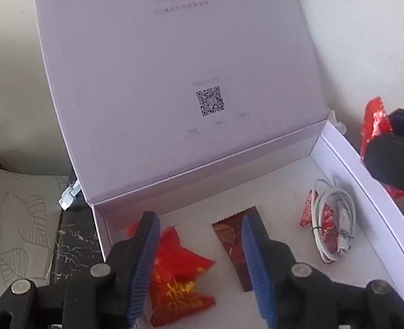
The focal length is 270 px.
> The spot at pixel <12, 41> vs the open lilac box at <384, 196>: how much deeper into the scene is the first (cm)?
18.3 centimetres
> The spot at pixel <358, 209> farther than the bright red snack packet at <182, 281> by (cm)?
4.7 centimetres
> how much deeper in the frame is the spot at pixel <12, 229> than the spot at pixel <70, 146>
In cm, please.
33.3 centimetres
> Range to the dark brown packet at <233, 250> (cm)?
21.6 centimetres
> What is the distance between the camera and the spot at pixel <174, 71> (cm)?
19.0 centimetres
> What's the range from the camera to the spot at pixel <153, 91> (cm)?
18.9 centimetres
> Can you tell how far the spot at pixel <88, 120> is from the camera (cm)?
18.0 centimetres
